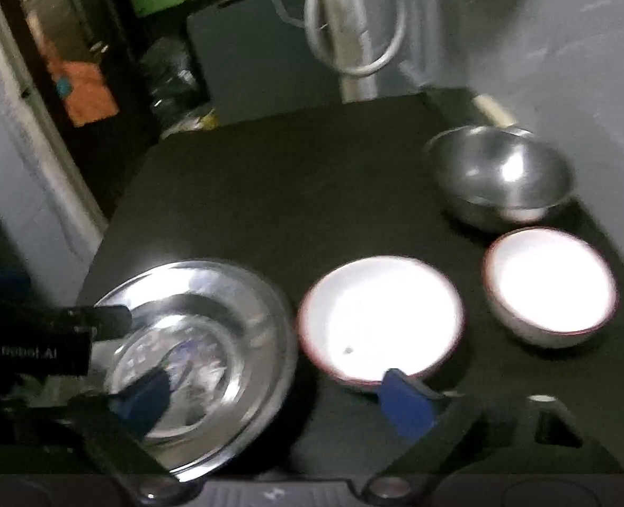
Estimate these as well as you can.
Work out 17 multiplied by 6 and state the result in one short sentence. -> 17 multiplied by 6 is 102.
the depth at the steel bowl located at <501, 175>? -> Around 30.8 centimetres
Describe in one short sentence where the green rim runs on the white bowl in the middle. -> The rim of the white bowl in the middle is red, not green, and it runs around the top edge.
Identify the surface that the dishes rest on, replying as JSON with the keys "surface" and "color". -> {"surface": "table", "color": "black"}
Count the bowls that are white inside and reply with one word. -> Two
quick q: pixel <13, 201> under 200 centimetres from the cam? -> Yes
what is distance of the wide white red-rimmed bowl located at <379, 319> to the camera -> Around 23.9 centimetres
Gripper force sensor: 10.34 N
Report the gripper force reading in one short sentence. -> The gripper force reading is 10.34 N.
